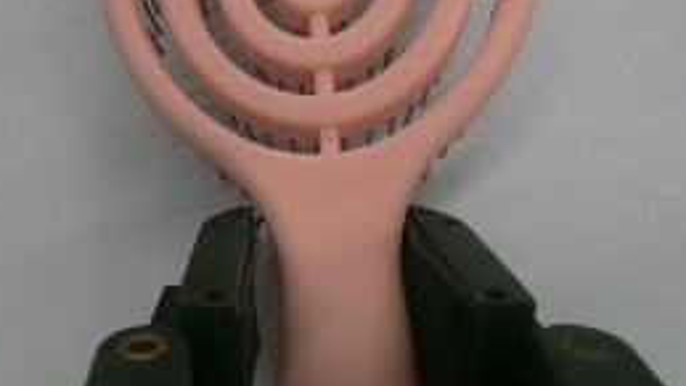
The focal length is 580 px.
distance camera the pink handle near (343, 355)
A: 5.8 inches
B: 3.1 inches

B

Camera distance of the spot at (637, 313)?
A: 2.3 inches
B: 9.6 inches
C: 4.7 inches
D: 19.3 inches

C

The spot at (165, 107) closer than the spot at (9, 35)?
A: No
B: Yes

B

